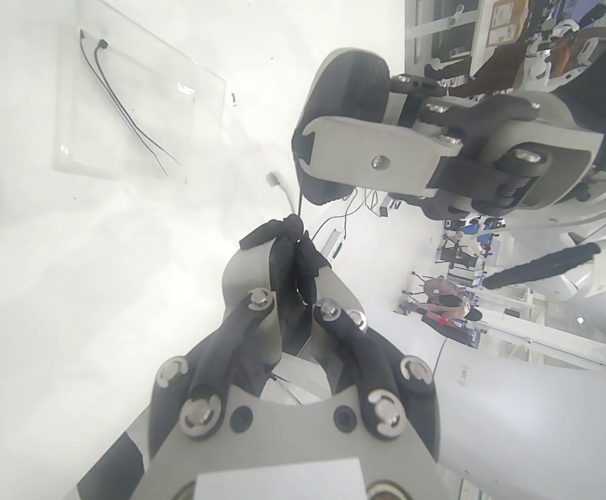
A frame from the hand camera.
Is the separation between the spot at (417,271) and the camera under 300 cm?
No
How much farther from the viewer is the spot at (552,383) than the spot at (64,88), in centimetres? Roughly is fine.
Just about 22 cm.
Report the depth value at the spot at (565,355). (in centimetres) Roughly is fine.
The spot at (565,355) sits about 447 cm away.
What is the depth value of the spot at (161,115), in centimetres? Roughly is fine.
It's about 20 cm away.
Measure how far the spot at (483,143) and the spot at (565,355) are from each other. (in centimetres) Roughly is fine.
roughly 672 cm
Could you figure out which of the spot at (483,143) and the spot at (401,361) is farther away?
The farther one is the spot at (483,143).
